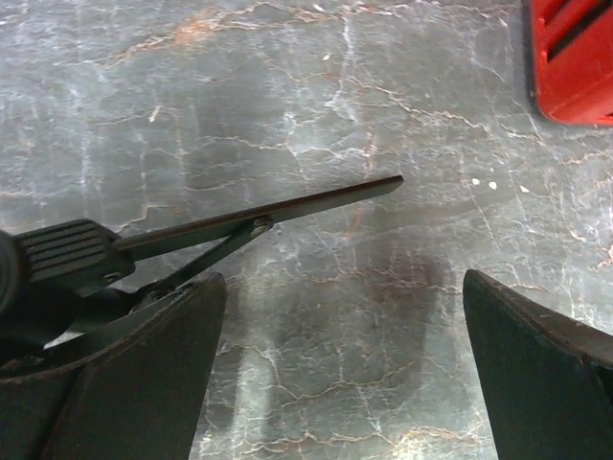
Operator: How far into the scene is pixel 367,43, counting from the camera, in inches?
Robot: Roughly 7 inches.
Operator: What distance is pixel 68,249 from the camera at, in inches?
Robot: Roughly 5 inches.
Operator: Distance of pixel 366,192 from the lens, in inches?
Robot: Roughly 6 inches.
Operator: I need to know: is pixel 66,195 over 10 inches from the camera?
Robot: No.
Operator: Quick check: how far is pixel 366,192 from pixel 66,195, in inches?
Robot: Roughly 4 inches.
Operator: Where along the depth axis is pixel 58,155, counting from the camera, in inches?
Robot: Roughly 6 inches.
